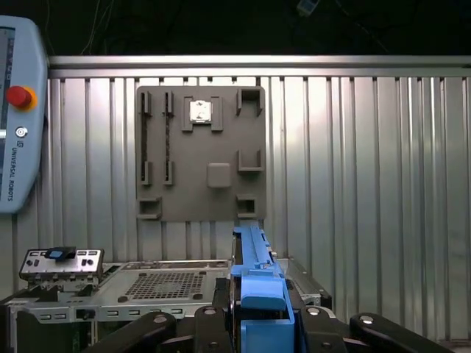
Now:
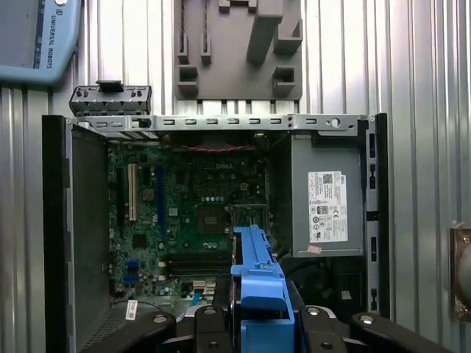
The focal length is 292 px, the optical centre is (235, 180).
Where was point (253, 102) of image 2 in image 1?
[217, 224]
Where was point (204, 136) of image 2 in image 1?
hidden
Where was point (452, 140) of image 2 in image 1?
[418, 255]
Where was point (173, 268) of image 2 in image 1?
out of view
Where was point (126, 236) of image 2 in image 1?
out of view
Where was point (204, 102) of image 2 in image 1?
[168, 225]
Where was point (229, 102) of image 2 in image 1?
[193, 225]
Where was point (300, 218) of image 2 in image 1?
out of view
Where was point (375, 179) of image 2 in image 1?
out of view
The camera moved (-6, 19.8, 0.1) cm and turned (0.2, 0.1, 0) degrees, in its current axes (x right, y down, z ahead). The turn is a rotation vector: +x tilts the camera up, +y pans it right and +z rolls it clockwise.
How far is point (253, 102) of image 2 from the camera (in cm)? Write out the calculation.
Match in image 1: (217, 224)
Lens distortion: small
Corrected for the turn = (217, 224) rotated by (-0.2, -0.1, 0) degrees = (216, 225)
Parallax in y = 225 - 102 = 123 px
Pixels from centre = 225 - 180 = 45 px
Depth = (focal length · move down - pixels from centre · move ahead) / parallax = (292 · 19.8 - 45 · 0.1) / 123 = (5781.6 - 4.5) / 123 = 5777.1 / 123 = 47.0 cm
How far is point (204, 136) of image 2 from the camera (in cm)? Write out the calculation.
Match in image 1: hidden, so can't triangulate
Depth ≈ 31.3 cm
